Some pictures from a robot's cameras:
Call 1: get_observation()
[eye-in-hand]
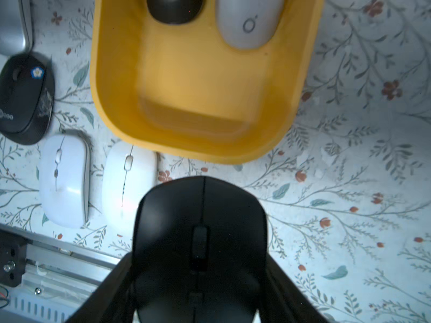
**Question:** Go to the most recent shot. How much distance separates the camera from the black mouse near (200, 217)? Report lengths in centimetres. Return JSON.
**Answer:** {"value_cm": 7.3}

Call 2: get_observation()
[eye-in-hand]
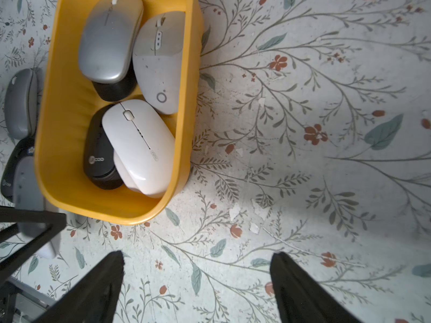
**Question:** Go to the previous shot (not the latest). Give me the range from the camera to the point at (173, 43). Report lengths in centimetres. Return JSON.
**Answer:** {"value_cm": 19.4}

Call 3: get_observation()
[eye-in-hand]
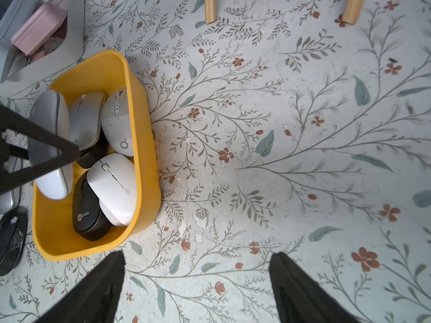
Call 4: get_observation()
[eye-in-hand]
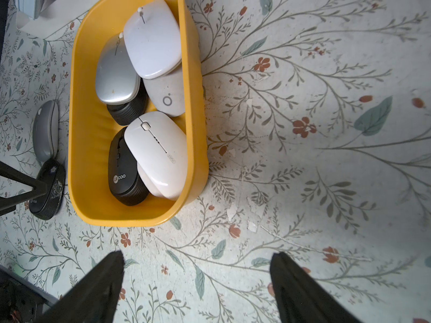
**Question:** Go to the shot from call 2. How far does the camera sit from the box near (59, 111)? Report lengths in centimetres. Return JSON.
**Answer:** {"value_cm": 19.2}

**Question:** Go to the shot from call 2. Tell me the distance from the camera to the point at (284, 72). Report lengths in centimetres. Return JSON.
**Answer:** {"value_cm": 19.1}

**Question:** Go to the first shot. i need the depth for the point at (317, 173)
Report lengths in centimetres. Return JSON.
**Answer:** {"value_cm": 21.3}

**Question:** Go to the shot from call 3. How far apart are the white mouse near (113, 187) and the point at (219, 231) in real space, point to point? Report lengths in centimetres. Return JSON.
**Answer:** {"value_cm": 13.9}

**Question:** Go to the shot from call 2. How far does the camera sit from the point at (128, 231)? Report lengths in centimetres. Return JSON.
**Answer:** {"value_cm": 22.4}

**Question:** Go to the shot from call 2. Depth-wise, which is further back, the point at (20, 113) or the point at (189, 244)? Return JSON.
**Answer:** {"value": "point at (20, 113)"}

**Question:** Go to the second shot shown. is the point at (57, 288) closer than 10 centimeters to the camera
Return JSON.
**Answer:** {"value": false}

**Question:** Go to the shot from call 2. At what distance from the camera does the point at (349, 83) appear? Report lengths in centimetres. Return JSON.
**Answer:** {"value_cm": 17.8}

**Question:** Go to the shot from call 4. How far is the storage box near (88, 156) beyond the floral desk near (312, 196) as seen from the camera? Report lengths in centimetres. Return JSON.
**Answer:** {"value_cm": 3.4}

